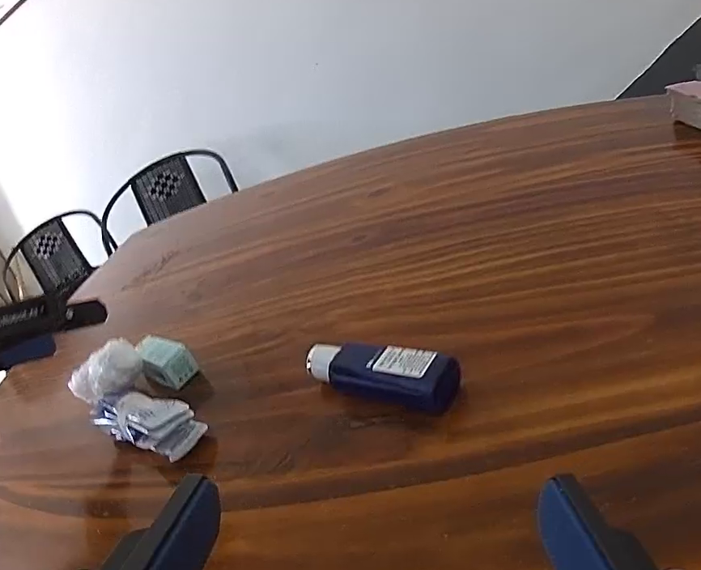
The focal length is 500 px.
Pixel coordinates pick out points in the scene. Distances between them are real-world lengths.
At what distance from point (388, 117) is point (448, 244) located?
157.1 centimetres

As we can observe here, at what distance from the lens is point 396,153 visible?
0.67 m

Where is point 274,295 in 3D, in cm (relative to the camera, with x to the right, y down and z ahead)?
(-6.4, 0.8, 41.7)

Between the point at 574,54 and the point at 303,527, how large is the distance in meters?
1.84

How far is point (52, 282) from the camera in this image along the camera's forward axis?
6.695 ft

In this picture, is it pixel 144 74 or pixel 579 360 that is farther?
pixel 144 74

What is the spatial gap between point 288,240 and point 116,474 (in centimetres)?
29.9

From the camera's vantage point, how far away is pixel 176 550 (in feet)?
0.27

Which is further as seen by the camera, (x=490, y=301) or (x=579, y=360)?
(x=490, y=301)

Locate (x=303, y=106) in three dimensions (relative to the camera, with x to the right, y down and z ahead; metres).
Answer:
(-0.190, -0.707, 1.879)

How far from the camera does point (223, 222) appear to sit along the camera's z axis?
0.67 m

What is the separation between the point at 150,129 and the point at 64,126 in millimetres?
538

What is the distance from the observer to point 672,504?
151 millimetres

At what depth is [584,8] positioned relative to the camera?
143.9 cm

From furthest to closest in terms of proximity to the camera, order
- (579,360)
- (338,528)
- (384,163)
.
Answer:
1. (384,163)
2. (579,360)
3. (338,528)

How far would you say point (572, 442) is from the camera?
19.7 cm

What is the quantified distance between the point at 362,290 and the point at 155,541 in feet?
0.99

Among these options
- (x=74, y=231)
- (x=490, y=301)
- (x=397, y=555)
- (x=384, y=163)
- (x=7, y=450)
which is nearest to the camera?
(x=397, y=555)

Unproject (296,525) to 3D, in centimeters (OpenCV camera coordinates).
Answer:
(-2.6, 10.9, 20.9)

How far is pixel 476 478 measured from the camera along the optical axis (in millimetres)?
199

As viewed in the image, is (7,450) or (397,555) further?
(7,450)

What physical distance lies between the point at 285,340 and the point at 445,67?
162.6cm

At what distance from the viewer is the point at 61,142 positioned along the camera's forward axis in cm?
215.1
